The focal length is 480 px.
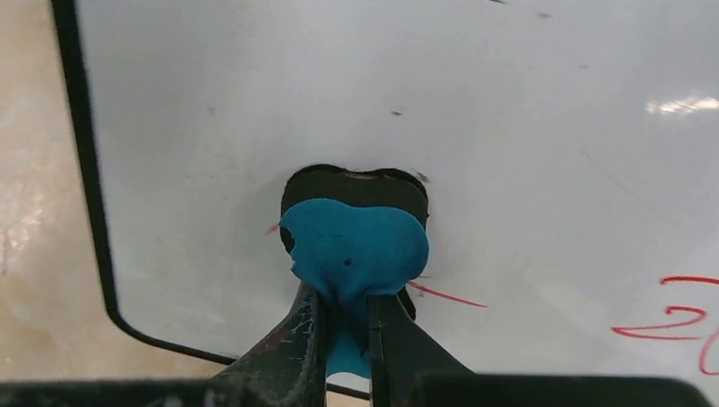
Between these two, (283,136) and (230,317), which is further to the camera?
(230,317)

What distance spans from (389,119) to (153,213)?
0.262 feet

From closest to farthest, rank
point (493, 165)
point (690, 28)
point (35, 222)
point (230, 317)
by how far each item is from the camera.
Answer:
point (690, 28) → point (493, 165) → point (230, 317) → point (35, 222)

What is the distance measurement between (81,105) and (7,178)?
0.446ft

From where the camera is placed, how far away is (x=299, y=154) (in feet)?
0.407

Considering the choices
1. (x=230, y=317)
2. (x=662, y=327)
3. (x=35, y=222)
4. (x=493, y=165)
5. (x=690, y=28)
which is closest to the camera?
(x=690, y=28)

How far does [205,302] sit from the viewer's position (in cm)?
17.7

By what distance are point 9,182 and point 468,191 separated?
8.29 inches

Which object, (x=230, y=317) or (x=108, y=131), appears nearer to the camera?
(x=108, y=131)

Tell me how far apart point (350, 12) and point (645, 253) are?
104mm

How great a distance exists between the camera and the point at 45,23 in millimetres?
231

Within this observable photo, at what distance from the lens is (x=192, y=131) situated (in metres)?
0.123

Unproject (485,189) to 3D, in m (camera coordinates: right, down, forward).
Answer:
(0.033, -0.004, 0.125)

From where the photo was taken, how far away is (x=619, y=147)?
11.1cm

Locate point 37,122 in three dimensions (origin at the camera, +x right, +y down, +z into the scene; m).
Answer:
(-0.149, -0.038, 0.226)

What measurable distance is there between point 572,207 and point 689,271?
0.145 feet

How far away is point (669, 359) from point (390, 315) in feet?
0.392

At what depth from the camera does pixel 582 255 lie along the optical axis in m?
0.136

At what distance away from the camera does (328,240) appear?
0.119 meters

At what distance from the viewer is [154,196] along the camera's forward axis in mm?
141

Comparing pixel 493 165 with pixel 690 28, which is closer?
pixel 690 28

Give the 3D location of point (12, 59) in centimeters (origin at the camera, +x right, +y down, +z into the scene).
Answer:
(-16.0, -6.7, 22.7)

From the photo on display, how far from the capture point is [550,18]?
93mm
